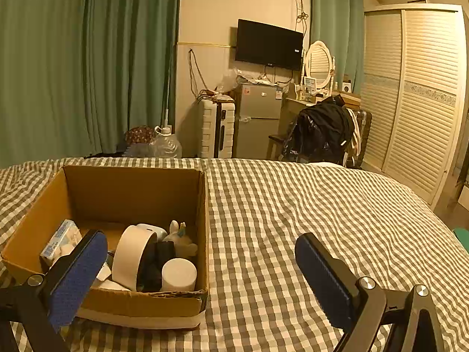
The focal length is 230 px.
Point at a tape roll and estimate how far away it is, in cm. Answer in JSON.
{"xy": [132, 243], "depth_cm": 22.5}
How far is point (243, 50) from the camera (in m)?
1.98
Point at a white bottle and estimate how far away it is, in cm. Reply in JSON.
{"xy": [166, 146], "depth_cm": 164.0}
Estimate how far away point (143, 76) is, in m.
2.10
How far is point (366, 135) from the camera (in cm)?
209.5
